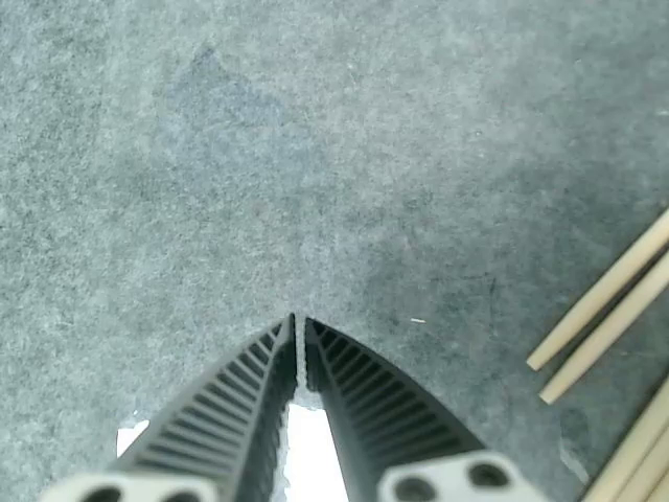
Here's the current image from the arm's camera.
dist point (273, 202) to the grey table located at (315, 126): 0.032 m
camera range to the grey table located at (315, 126): 0.172 m
proximity winner point (452, 89) vs point (136, 122): point (452, 89)
depth of point (236, 114): 0.181 m
depth separation point (199, 426) to point (273, 202): 0.086 m
